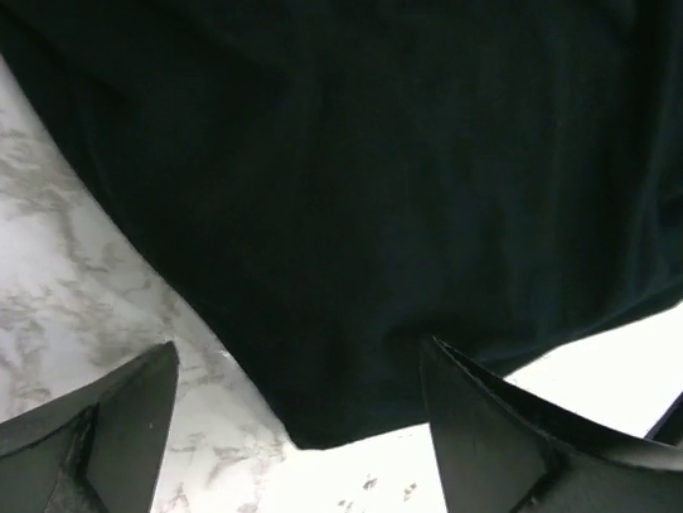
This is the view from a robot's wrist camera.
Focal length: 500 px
**Distance from the jaw tips to the black cloth @ 358,170 along the approach axis in centimeters? Number only.**
4.4

**Is the robot's tool lined up with the black cloth @ 358,170, allowing 1.7 cm of error?**
No.

